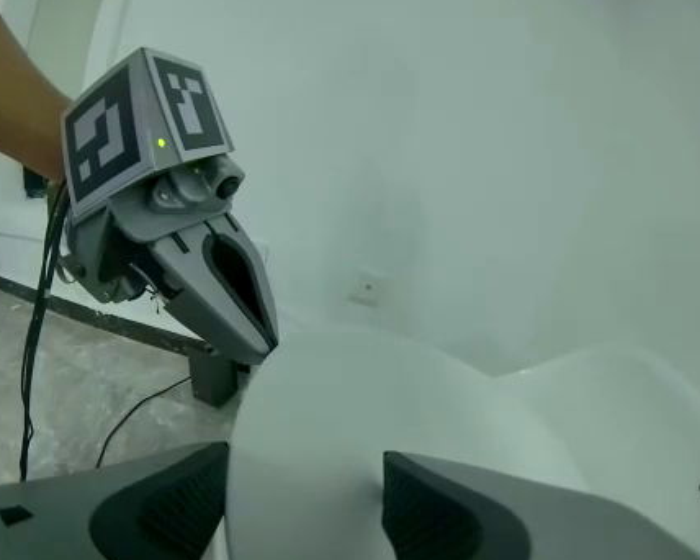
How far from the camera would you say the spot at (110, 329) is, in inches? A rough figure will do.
26 in.

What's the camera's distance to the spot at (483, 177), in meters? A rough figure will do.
0.59 m.

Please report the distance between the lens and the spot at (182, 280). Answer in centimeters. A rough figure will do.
12 cm.

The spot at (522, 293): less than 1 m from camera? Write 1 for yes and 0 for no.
1

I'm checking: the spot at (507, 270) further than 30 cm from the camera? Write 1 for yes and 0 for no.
1

